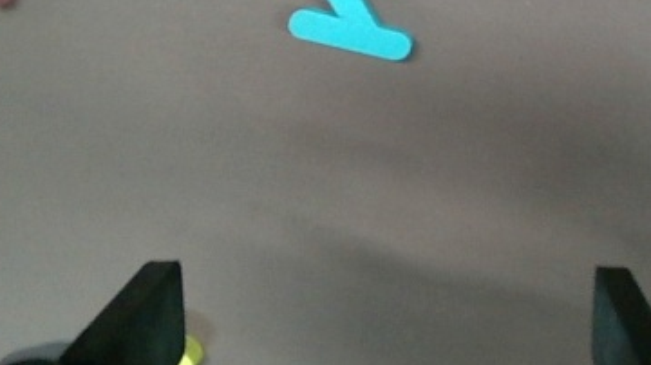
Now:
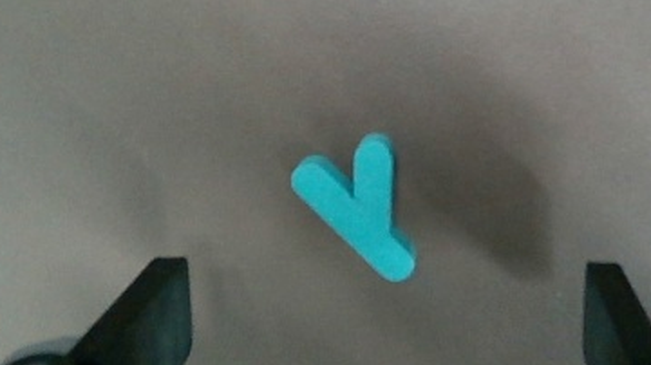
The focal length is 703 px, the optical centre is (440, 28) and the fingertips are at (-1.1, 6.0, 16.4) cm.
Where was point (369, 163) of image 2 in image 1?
out of view
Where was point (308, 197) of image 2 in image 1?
[307, 38]
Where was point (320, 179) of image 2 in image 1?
[309, 18]
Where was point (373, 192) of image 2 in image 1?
[350, 5]
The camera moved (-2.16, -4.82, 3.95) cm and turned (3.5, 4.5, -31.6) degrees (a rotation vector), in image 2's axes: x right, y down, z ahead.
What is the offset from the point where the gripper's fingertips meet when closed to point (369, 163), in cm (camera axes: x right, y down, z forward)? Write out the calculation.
Same point in image 1: out of view, so can't triangulate
Estimated depth ≈ 15.6 cm
Right of the camera = (x - centre x) × depth / focal length = (369 - 440) × 15.6 / 703 = -1.6 cm
Down from the camera = (y - centre y) × depth / focal length = (163 - 28) × 15.6 / 703 = 3.0 cm
From the fingertips = (right, down, depth) - fingertips = (-1.6, 3.0, 15.6) - (-1.1, 6.0, 16.4) = (-0.5, -3.0, -0.8) cm
Would closing now pinch that exact spot? no
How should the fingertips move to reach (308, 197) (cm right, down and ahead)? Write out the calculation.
Same point in image 1: (307, 38)
Lens distortion: small
Corrected for the turn = (307, 38) rotated by (-3.5, -4.5, 31.6) degrees = (255, -8)
Disparity in y = -8 - 197 = -205 px
Pixels from centre = -8 - 28 = -36 px
Depth = (focal length × move down - pixels from centre × move ahead) / disparity = (703 × (-4.82) - (-36) × 3.95) / (-205) = (-3388.46 - (-142.2)) / (-205) = -3246.26 / (-205) = 15.8 cm
Right of the camera = (x - centre x) × depth / focal length = (308 - 440) × 15.8 / 703 = -3.0 cm
Down from the camera = (y - centre y) × depth / focal length = (197 - 28) × 15.8 / 703 = 3.8 cm
From the fingertips = (right, down, depth) - fingertips = (-3.0, 3.8, 15.8) - (-1.1, 6.0, 16.4) = (-1.9, -2.2, -0.6) cm
Would closing now pinch that exact spot? no
